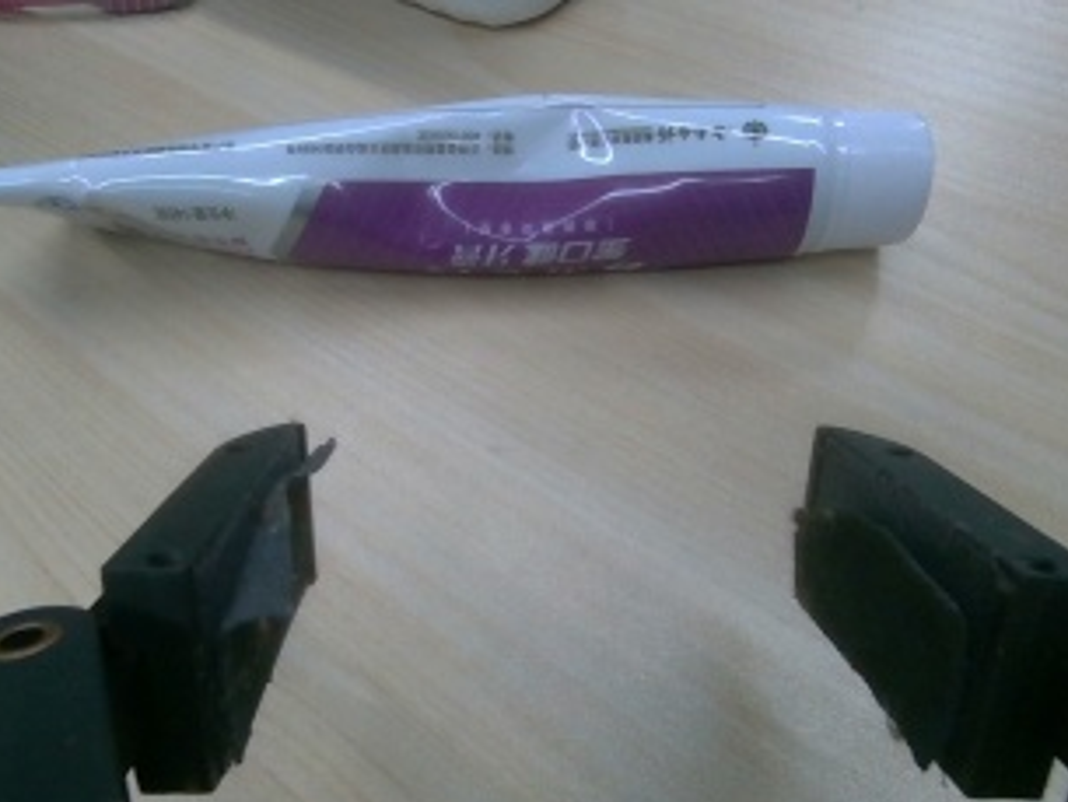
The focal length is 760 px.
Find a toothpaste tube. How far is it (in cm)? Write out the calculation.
Pixel: (481, 187)
Edges: (434, 110), (434, 271)
Size in pixels = 271 - 110 = 161 px
Physical size ~ 3.2 cm
Distance = focal length * physical size / size in pixels = 760 * 3.2 / 161 = 15.1 cm
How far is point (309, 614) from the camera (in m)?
0.136
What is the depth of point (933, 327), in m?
0.157
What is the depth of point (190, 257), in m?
0.185
